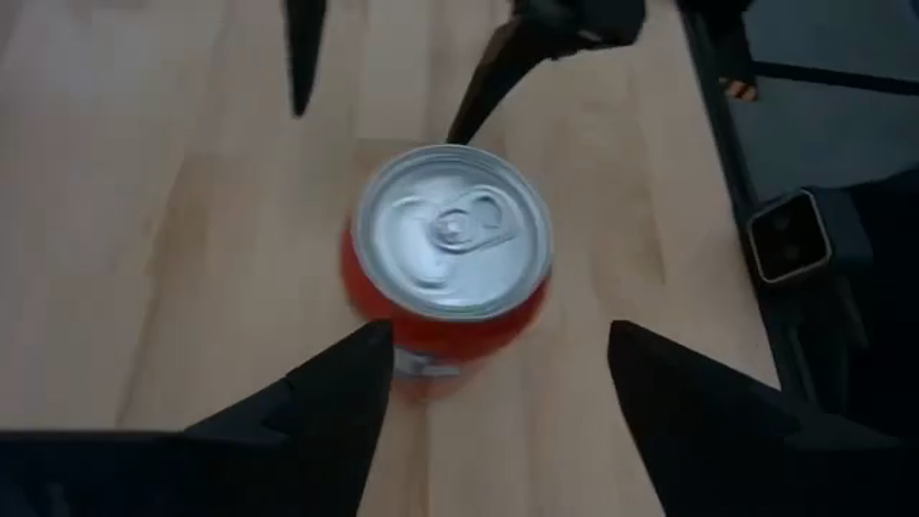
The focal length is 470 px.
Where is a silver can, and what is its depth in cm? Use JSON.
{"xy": [451, 230], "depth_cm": 13.4}
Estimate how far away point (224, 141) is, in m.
0.268
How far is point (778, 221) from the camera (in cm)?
27.2
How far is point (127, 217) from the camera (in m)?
0.242
